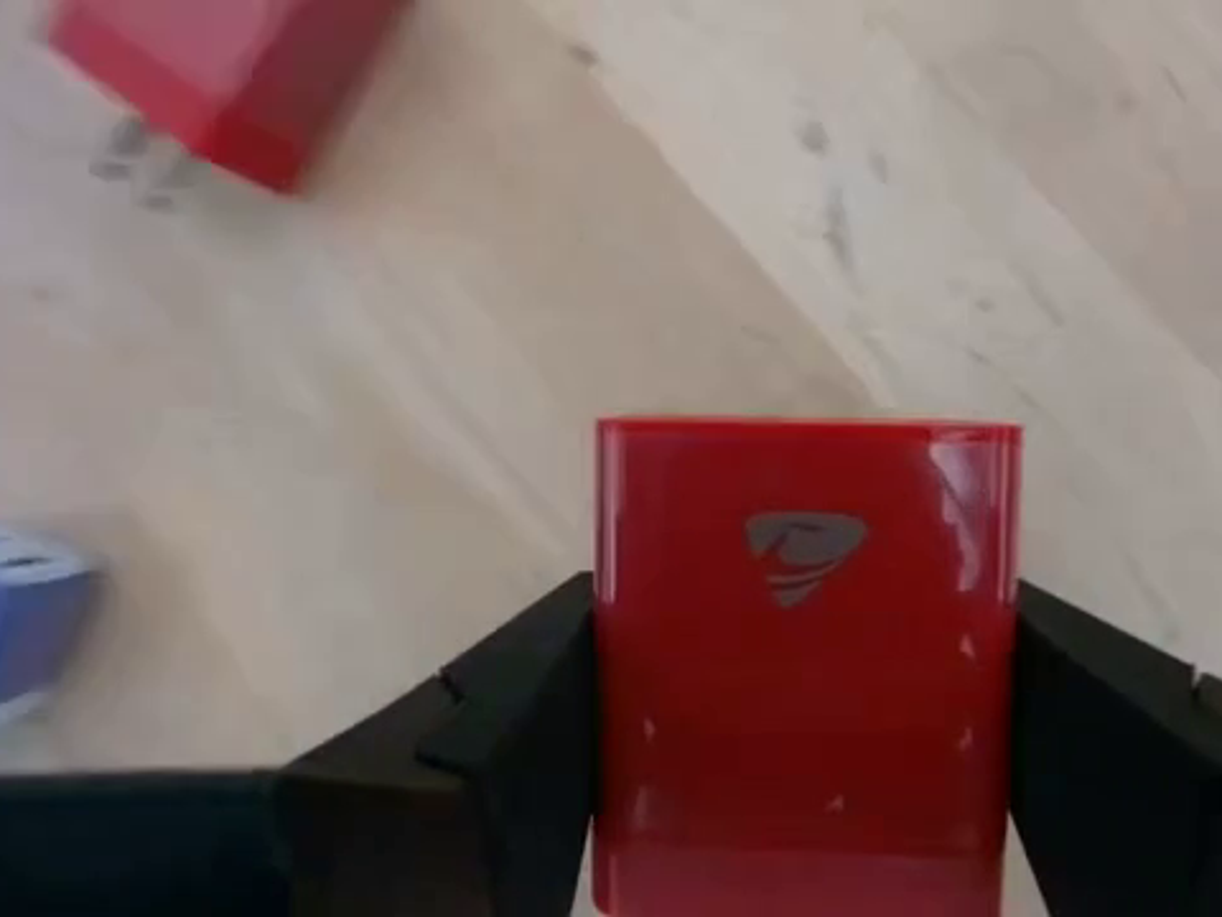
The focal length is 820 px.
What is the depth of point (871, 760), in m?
0.084
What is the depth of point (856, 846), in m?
0.084
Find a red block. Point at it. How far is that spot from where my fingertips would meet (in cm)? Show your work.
Where the fingertips would meet: at (783, 601), depth: about 10.9 cm
Red block: at (805, 627), depth: about 8.4 cm
Forward = object depth - fingertip depth = 8.4 - 10.9 = -2.5 cm
Right of the fingertips: about 0.0 cm
Down from the fingertips: about -0.2 cm
Distance = sqrt(forward^2 + right^2 + down^2) = sqrt((-2.5)^2 + 0.0^2 + (-0.2)^2) = 2.5 cm
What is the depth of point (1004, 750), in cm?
9.0
